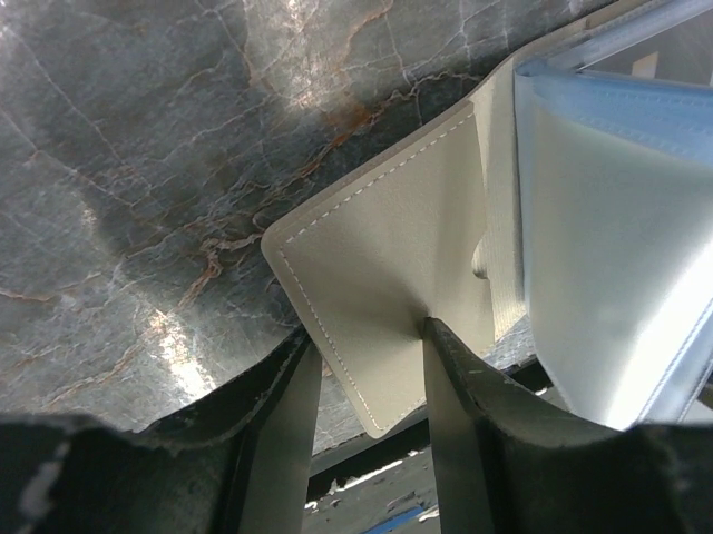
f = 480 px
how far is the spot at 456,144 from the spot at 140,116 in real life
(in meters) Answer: around 0.074 meters
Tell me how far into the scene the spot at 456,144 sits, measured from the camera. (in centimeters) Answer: around 12.4 centimeters
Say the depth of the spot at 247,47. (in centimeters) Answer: around 9.6 centimeters
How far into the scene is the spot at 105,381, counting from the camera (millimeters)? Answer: around 131 millimeters
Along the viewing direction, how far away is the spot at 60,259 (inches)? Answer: around 4.2 inches
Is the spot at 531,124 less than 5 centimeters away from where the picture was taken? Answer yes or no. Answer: no
